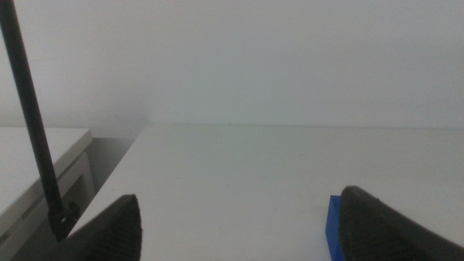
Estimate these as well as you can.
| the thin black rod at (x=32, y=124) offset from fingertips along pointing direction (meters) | 0.295 |
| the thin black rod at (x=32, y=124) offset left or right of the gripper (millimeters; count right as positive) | -256 |
